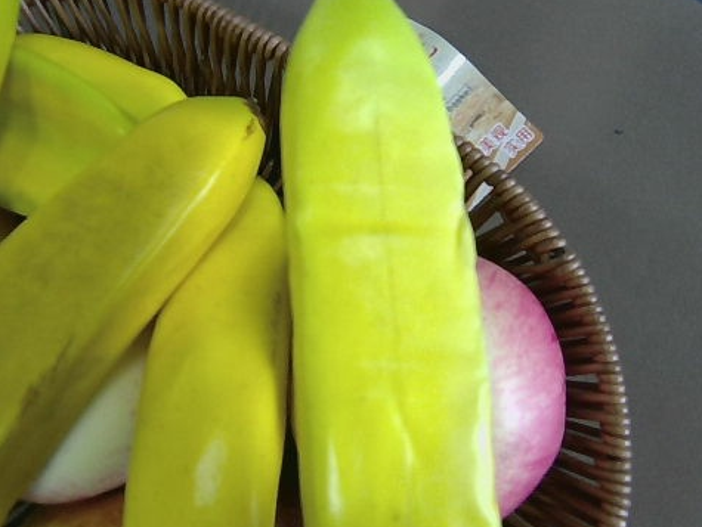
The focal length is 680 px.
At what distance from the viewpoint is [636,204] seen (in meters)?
0.244

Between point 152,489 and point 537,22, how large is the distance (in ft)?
0.676

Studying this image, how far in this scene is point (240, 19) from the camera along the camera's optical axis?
0.228 metres

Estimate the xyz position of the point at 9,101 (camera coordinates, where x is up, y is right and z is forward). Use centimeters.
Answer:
(5.2, -10.9, 21.4)

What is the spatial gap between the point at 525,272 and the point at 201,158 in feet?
0.338

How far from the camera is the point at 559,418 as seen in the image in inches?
7.29

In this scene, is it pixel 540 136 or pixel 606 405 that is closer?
pixel 606 405

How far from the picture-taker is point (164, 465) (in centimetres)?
16.8

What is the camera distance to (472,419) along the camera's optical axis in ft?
0.391

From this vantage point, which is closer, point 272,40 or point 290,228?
point 290,228

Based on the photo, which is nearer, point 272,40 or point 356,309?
point 356,309

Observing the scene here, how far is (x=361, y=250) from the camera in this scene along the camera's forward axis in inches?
4.81

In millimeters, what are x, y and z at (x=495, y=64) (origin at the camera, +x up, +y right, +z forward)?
(75, 54, 256)

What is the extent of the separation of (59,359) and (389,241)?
0.093m

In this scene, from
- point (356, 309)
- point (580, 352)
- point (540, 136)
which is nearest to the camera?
point (356, 309)

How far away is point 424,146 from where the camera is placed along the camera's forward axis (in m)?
0.127

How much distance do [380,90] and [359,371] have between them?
5.2cm

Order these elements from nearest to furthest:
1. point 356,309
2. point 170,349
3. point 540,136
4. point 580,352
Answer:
point 356,309
point 170,349
point 580,352
point 540,136

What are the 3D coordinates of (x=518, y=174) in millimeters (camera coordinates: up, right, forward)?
(33, 61, 251)

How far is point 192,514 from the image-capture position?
163 millimetres

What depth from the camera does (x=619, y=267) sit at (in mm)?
244

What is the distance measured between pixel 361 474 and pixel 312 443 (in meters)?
0.010

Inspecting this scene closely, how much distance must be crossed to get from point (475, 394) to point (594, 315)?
3.80 inches
